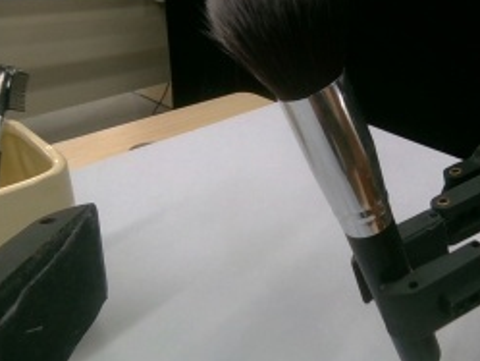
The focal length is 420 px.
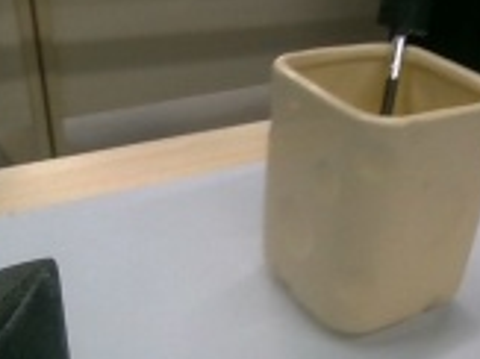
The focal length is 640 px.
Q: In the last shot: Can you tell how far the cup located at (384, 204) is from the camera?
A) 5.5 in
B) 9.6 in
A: B
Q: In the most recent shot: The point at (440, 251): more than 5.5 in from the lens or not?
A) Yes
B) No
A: A
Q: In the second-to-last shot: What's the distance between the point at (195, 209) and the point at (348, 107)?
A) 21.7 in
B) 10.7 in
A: B
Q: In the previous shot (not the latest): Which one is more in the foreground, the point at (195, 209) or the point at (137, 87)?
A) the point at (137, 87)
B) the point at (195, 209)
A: B
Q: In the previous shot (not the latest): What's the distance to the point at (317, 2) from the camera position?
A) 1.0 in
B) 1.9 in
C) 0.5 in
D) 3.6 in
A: D
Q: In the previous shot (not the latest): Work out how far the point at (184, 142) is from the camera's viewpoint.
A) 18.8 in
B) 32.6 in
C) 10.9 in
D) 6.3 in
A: A
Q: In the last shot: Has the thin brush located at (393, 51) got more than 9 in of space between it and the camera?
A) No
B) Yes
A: B
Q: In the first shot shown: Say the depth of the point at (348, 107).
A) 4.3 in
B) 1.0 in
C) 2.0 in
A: A
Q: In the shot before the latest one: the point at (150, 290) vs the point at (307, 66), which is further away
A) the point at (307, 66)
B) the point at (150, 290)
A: B
